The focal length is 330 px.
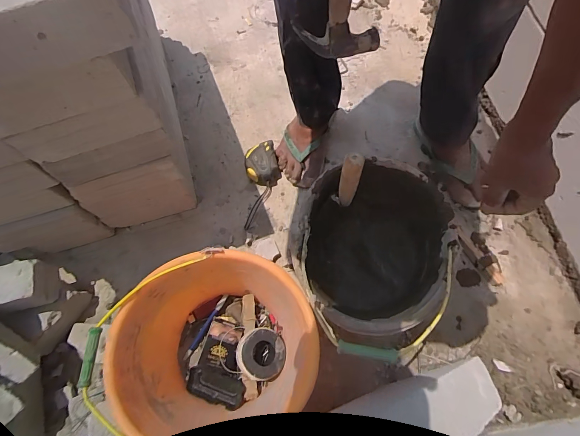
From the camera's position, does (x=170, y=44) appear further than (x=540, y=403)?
Yes

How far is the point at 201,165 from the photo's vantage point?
81.8cm

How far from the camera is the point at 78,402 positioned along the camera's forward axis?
614 millimetres

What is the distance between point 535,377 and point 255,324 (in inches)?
21.43

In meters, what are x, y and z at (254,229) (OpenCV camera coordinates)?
(-0.081, 0.026, 0.761)

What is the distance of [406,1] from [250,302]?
99.2 cm

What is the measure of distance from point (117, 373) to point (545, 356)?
2.538 feet

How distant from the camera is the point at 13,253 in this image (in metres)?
0.69

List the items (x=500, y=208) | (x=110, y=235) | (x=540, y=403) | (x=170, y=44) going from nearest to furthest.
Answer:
(x=500, y=208)
(x=540, y=403)
(x=110, y=235)
(x=170, y=44)

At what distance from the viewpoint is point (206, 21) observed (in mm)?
993

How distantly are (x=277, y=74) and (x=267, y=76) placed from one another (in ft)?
0.09

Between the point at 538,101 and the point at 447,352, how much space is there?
0.49 meters

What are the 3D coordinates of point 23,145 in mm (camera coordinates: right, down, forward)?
(-358, -97, 444)

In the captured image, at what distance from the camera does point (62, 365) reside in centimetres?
65.7

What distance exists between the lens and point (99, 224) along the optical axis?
74.7 cm

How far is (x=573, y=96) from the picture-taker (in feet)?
1.07

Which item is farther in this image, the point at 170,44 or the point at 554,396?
the point at 170,44

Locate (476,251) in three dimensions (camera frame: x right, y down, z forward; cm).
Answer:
(39.8, 7.2, 70.6)

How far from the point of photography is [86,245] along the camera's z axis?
30.22 inches

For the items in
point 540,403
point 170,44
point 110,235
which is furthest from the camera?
point 170,44

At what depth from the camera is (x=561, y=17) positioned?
298 mm

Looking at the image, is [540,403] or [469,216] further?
[469,216]

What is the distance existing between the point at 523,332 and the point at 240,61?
943 millimetres
